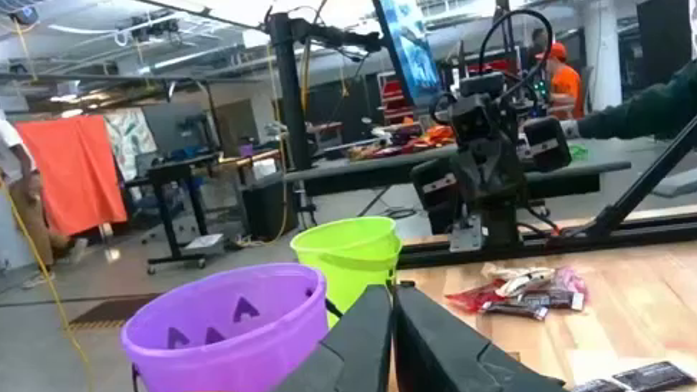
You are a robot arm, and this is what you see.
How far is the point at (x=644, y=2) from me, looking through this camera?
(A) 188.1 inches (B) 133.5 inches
(A)
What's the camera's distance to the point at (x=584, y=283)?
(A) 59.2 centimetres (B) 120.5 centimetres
(A)
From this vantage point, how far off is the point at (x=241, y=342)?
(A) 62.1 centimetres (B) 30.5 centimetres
(B)
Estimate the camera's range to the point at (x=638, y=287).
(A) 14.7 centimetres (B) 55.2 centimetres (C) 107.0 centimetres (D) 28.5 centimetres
(B)
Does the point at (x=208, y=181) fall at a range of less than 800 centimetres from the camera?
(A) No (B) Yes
(B)
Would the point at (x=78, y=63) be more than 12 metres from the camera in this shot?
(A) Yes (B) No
(B)
